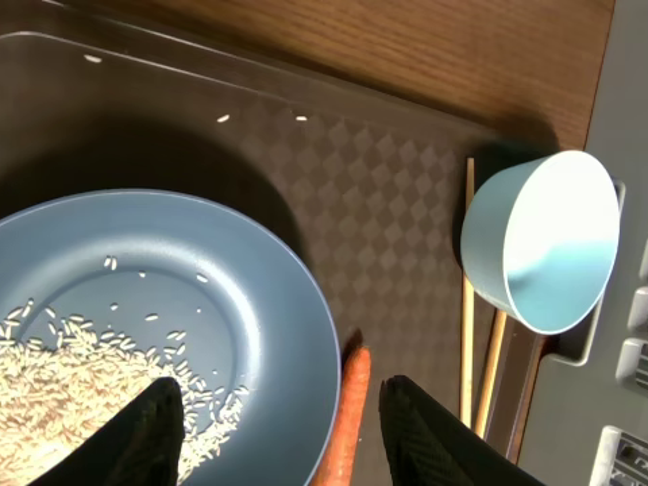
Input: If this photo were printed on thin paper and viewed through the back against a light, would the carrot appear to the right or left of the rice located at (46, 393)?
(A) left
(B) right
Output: A
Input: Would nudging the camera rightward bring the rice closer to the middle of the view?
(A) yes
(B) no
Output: B
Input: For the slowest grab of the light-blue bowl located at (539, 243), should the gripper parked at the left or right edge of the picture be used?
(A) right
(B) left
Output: B
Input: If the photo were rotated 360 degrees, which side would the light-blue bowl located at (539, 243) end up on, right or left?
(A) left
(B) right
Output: B
